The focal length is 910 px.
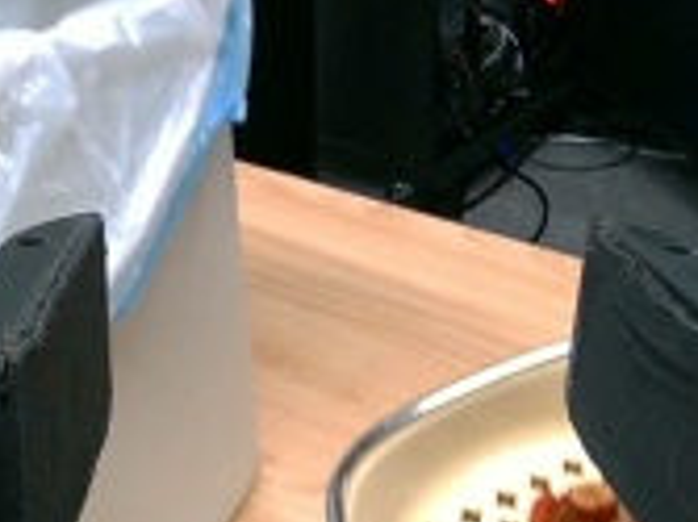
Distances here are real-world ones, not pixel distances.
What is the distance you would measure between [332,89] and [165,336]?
157.1 cm

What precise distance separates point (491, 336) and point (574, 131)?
1775mm

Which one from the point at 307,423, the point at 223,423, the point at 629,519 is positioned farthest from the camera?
the point at 307,423

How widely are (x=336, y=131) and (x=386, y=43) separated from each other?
0.753 feet

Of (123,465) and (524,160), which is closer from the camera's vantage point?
(123,465)

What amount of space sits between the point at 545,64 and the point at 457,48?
1.021 feet

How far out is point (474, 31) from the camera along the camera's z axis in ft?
6.323

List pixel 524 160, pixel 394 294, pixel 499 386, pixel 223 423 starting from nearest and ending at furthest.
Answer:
pixel 499 386, pixel 223 423, pixel 394 294, pixel 524 160

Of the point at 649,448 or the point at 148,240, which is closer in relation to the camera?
the point at 649,448

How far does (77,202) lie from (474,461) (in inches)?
5.57

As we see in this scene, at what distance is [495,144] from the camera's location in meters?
1.979

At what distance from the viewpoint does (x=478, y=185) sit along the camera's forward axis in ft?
6.494

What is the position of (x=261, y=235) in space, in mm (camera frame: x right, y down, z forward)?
(-60, -17, 609)

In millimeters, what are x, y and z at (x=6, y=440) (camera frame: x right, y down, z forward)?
(-26, 14, 68)

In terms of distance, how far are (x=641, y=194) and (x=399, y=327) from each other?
1.537 meters

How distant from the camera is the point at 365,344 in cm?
50.5

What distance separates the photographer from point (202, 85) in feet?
0.867

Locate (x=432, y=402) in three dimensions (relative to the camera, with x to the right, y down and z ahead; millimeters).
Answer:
(24, 42, 274)

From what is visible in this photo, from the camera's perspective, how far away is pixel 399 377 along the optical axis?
482 mm

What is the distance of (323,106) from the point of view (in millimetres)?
1870

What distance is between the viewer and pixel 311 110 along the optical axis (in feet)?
5.989

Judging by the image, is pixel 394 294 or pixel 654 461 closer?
pixel 654 461

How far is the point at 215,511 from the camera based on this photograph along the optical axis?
38.3 cm
